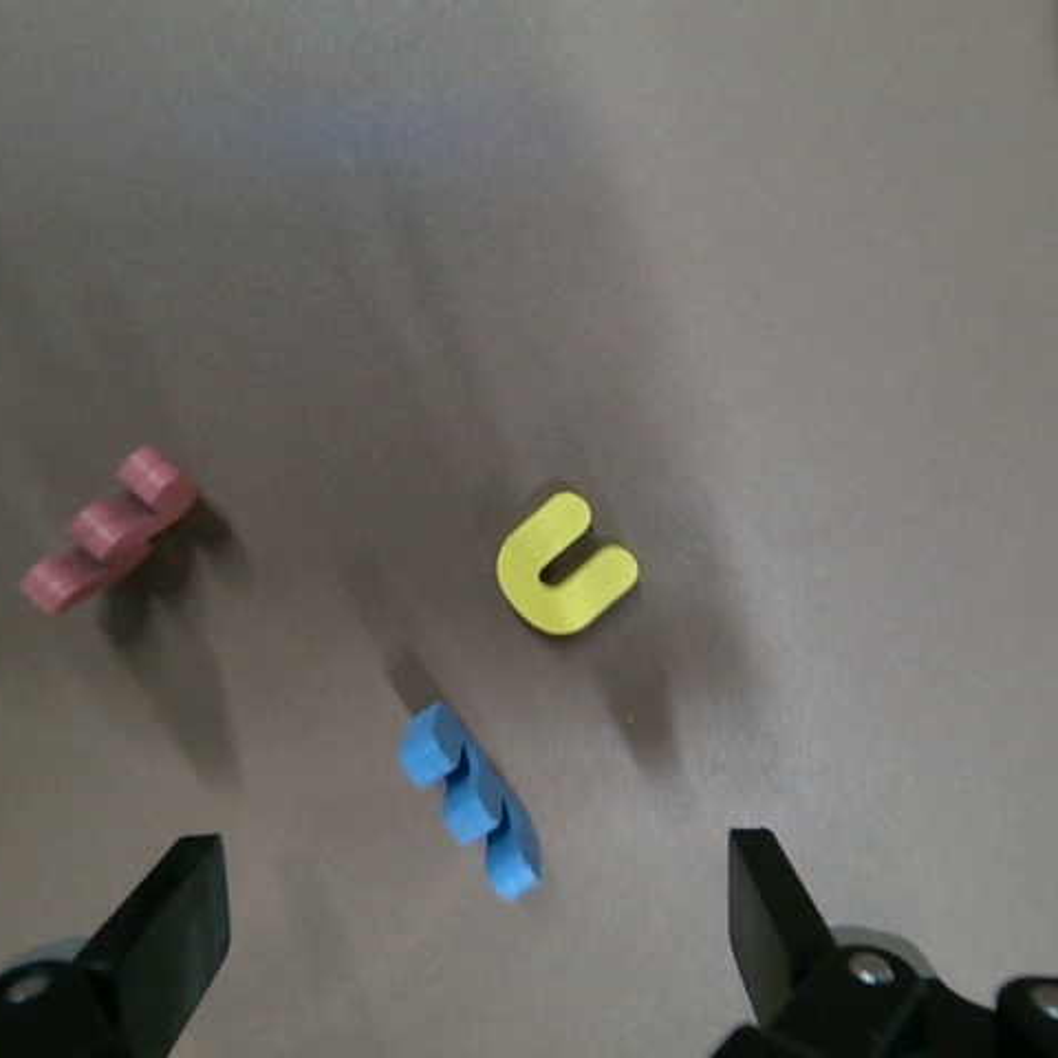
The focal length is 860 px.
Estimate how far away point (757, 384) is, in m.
0.171
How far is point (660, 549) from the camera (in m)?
0.175
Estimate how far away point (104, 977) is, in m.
0.112
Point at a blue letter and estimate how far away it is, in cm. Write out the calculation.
Position in the image: (470, 805)
Opposite edges: (412, 718), (536, 884)
Size in pixels = sqrt((536 - 412)^2 + (884 - 718)^2) = 207 px
True size: about 3.9 cm
Depth = focal length * true size / size in pixels = 860 * 3.9 / 207 = 16.2 cm
